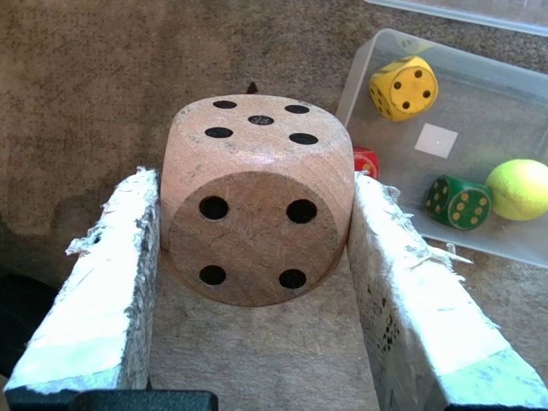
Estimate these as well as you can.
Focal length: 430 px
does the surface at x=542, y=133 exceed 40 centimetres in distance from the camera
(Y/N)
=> Y
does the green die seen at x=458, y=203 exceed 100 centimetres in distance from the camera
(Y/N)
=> N
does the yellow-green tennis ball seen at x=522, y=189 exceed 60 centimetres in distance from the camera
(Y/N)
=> N
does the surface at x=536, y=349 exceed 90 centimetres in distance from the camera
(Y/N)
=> N
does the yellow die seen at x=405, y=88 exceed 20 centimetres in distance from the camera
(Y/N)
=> Y
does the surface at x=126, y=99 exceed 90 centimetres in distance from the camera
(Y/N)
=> N
